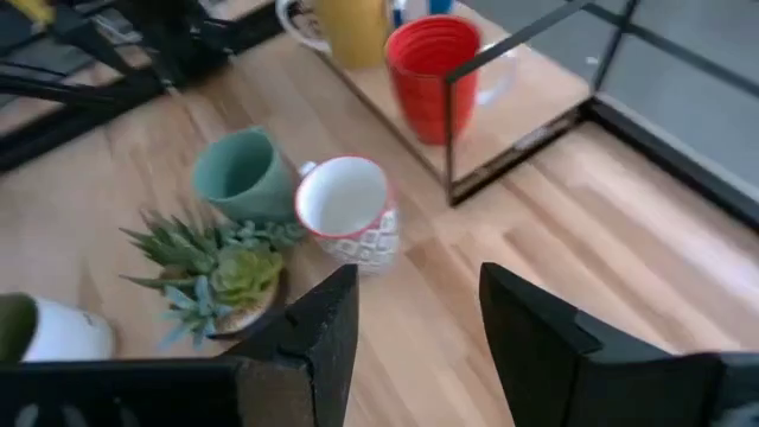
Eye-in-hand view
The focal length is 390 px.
If the photo is rotated 90 degrees clockwise, which ends up farther right: the white mug at (346, 209) or the red mug at (433, 43)?
Answer:
the red mug
Turn the image a quarter turn counterclockwise. Which of the white mug at (346, 209) or the red mug at (433, 43) would then be further right?
Answer:
the white mug
